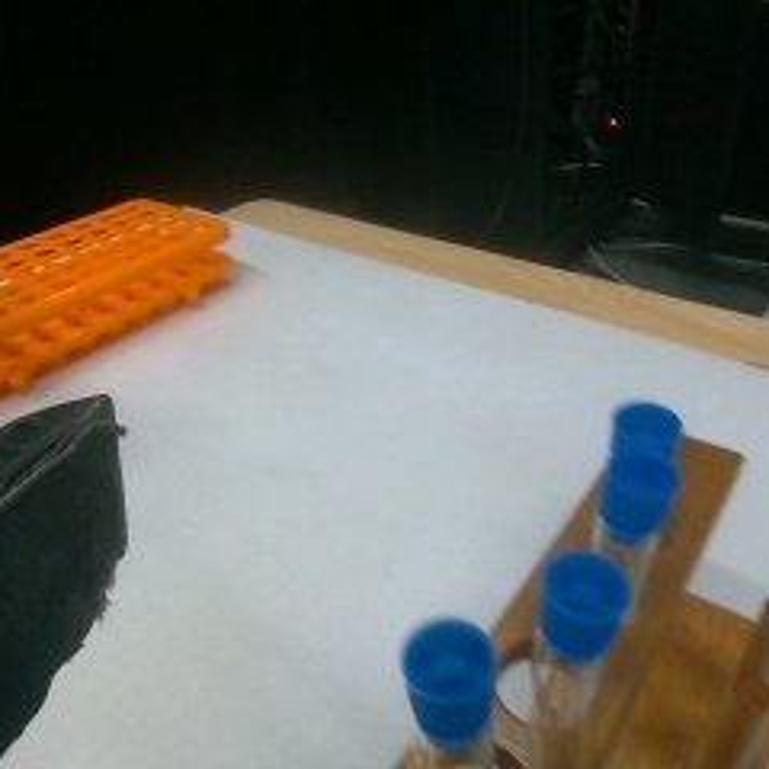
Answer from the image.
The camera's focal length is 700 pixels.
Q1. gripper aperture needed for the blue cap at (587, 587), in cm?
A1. Approx. 1.5 cm

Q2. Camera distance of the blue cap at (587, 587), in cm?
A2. Approx. 13.3 cm

